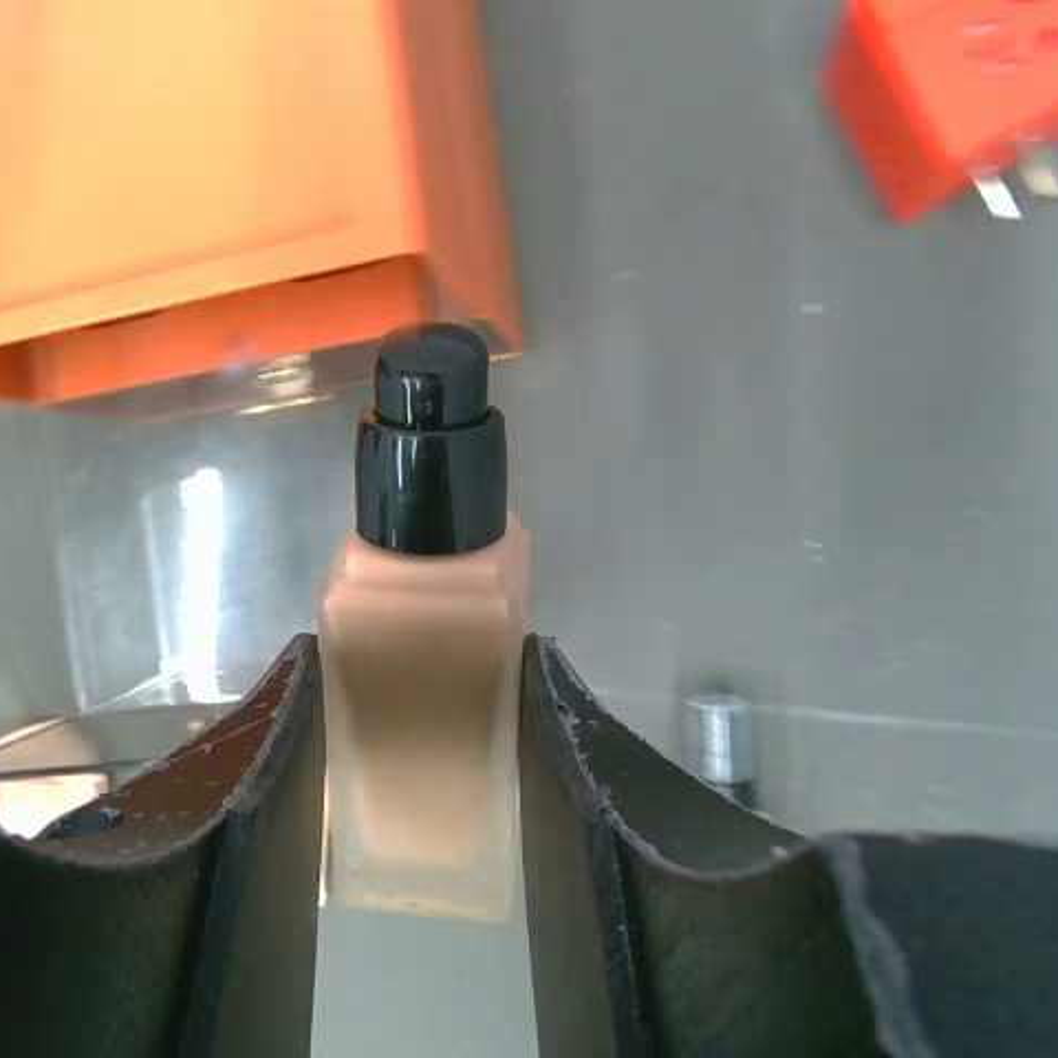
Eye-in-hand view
- larger camera distance the bottle or the orange box @ 199,186: the orange box
- the bottle aperture needed: 3 centimeters
